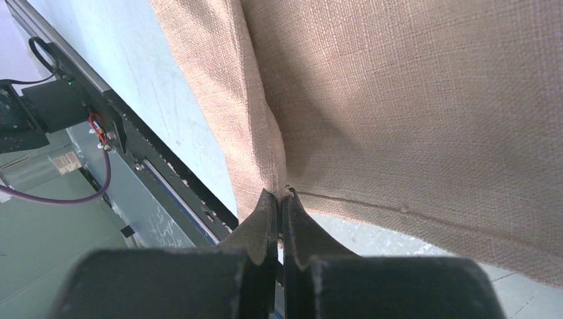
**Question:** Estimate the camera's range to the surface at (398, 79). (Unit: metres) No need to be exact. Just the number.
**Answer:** 0.10

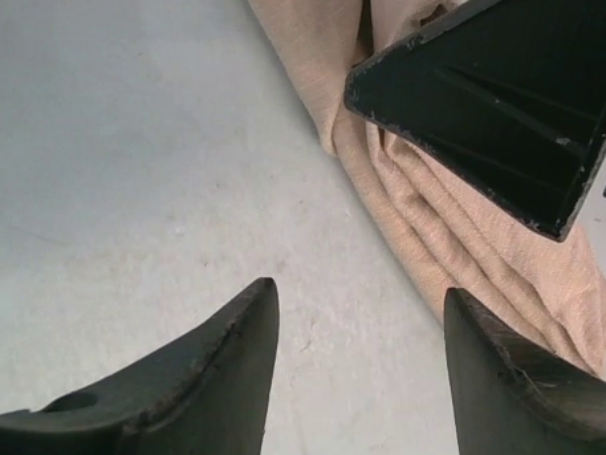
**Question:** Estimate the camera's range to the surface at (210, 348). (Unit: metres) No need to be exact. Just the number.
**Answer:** 0.10

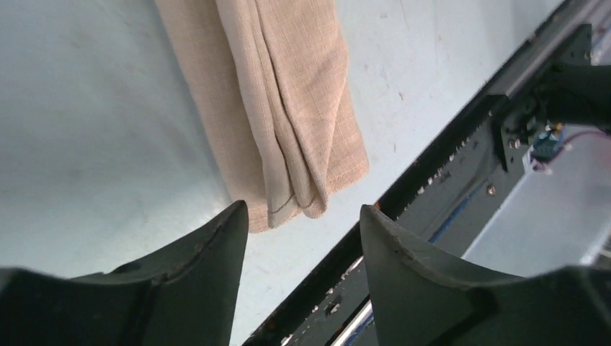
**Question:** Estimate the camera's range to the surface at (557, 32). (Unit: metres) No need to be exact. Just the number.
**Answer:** 0.34

